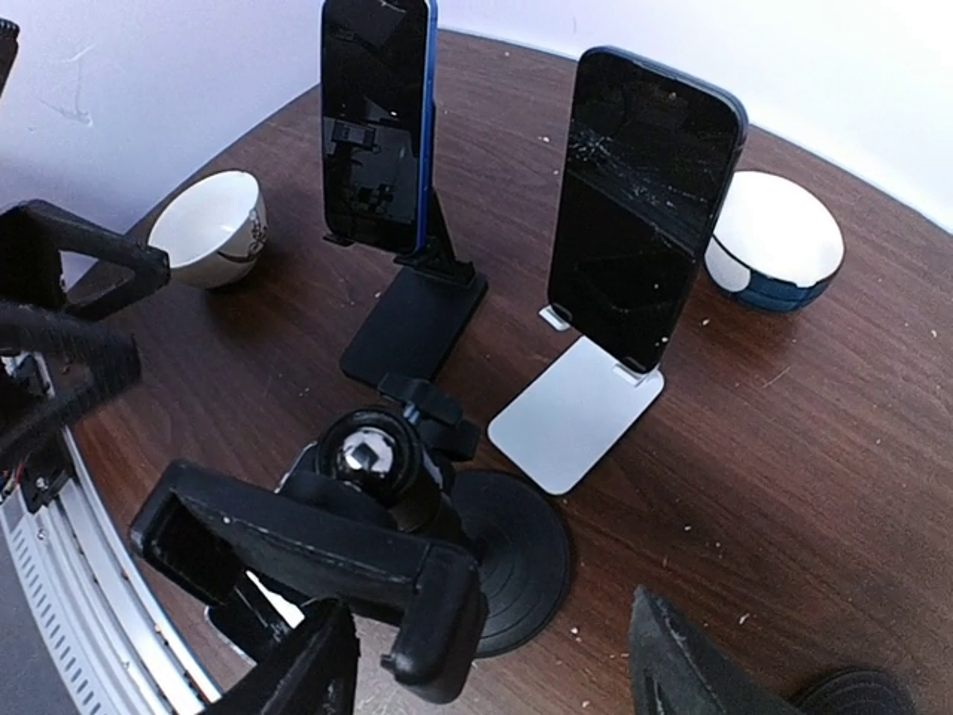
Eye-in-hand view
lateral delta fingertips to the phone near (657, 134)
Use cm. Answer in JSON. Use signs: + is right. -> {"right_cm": 6.1}
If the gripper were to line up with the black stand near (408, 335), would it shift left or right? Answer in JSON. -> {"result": "left"}
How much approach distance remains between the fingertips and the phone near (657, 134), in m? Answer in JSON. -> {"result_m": 0.121}
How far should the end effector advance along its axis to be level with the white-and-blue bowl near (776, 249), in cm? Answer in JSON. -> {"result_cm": 29.2}
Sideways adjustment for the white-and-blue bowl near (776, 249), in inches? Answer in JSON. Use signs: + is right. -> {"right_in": 9.0}
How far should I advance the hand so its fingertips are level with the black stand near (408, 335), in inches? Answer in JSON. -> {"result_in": 10.8}
